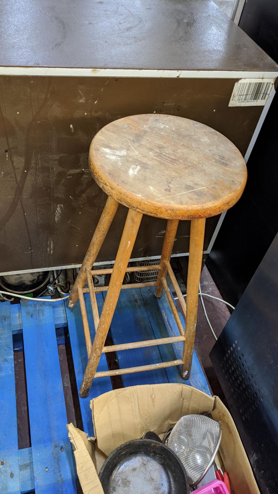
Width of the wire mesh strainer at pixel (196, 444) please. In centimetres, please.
about 13.7 cm
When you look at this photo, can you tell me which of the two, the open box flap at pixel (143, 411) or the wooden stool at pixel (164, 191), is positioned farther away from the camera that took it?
the open box flap
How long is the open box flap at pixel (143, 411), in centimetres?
about 33.9 cm
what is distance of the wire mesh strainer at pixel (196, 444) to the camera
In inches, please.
about 60.2 in
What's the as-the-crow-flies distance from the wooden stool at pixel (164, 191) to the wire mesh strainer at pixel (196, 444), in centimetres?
about 70.1 cm
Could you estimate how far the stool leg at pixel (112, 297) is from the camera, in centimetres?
about 145.5 cm
